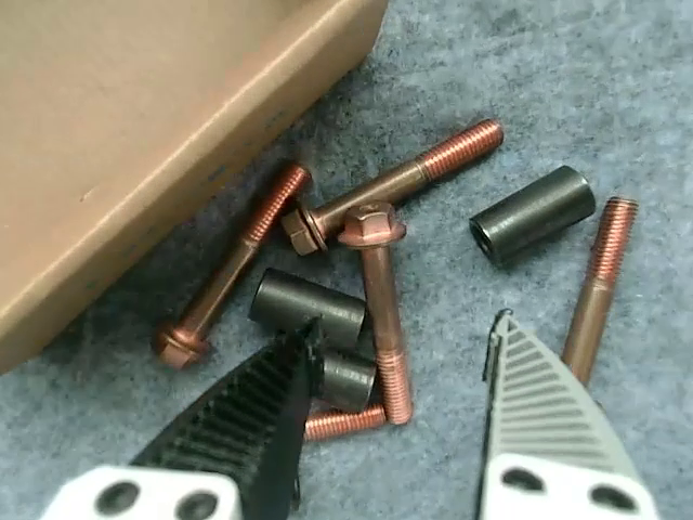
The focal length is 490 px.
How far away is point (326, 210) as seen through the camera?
0.158m

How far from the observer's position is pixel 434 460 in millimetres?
173

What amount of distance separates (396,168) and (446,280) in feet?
0.137

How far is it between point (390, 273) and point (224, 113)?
7.3 cm

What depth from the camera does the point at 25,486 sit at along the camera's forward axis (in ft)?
0.568

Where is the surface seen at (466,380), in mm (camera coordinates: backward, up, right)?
(-171, -42, 42)

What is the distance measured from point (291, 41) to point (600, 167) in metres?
0.113

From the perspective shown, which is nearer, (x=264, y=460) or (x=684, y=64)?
(x=264, y=460)

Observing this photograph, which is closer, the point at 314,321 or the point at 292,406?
the point at 292,406

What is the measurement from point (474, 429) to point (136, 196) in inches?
5.25

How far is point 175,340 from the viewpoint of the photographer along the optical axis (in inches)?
6.10

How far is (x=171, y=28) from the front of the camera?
0.526 feet

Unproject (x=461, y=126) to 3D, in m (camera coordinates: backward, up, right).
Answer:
(-0.164, 0.045, 0.039)

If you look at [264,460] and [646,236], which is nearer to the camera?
[264,460]

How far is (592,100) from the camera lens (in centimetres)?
16.3

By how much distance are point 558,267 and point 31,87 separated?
0.186 m

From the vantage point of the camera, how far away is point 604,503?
2.87 inches

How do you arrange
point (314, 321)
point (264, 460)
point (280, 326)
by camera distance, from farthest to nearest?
point (280, 326) > point (314, 321) > point (264, 460)

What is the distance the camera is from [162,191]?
112 millimetres

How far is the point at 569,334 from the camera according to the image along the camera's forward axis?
16.8cm

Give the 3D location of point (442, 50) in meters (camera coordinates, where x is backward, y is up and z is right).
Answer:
(-0.162, 0.070, 0.032)

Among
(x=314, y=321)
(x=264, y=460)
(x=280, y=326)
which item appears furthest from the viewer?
(x=280, y=326)

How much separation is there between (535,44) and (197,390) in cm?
16.4
